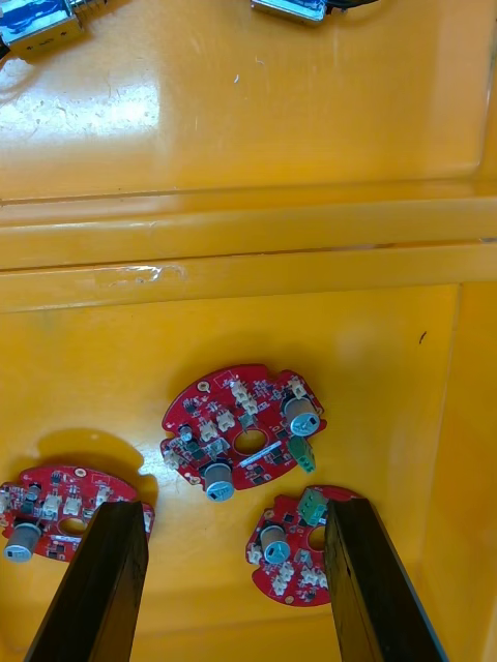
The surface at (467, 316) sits 22.0cm from the camera.
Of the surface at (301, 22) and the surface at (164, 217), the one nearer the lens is the surface at (164, 217).
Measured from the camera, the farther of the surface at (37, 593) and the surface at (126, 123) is the surface at (37, 593).
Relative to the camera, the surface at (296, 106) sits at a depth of 18.6cm.
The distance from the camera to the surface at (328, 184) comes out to 19.8cm.
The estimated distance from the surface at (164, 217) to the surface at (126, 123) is 7.6cm.
